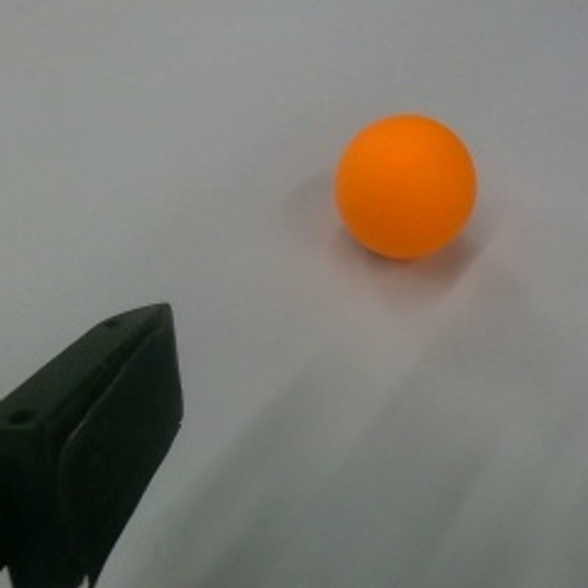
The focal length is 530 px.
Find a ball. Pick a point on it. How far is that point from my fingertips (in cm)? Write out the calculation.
Where the fingertips would meet: pixel (400, 329), depth ≈ 11.4 cm
Ball: pixel (405, 187), depth ≈ 13.5 cm
Forward = object depth - fingertip depth = 13.5 - 11.4 = 2.1 cm
Right of the fingertips ≈ 0.3 cm
Down from the fingertips ≈ -3.5 cm
Distance = √(forward² + right² + down²) = √(2.1² + 0.3² + (-3.5)²) = 4.1 cm
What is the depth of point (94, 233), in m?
0.160
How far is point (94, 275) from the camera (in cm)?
15.1
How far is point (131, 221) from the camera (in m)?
0.164
